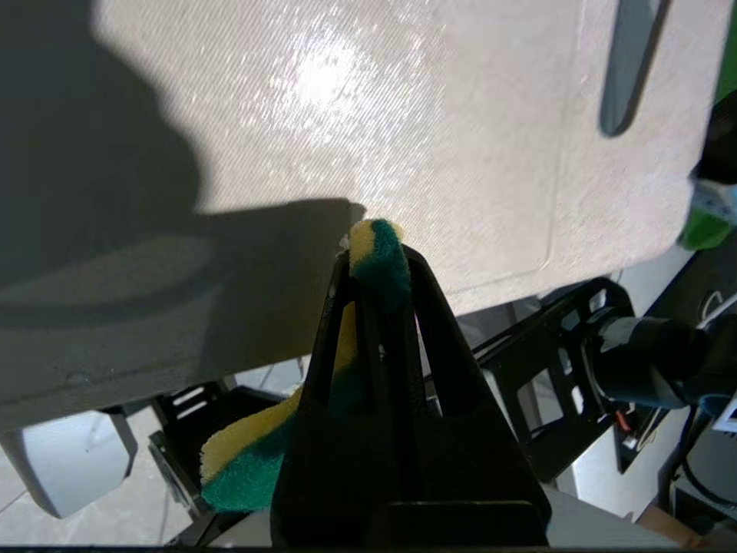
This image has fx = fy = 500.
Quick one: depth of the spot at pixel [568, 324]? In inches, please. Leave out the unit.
21
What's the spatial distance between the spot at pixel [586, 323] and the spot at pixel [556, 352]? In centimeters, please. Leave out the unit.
5
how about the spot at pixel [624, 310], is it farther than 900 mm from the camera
nope
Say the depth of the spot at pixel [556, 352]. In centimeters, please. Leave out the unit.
53
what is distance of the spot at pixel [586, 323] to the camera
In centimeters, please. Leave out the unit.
55
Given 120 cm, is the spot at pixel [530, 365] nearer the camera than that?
yep
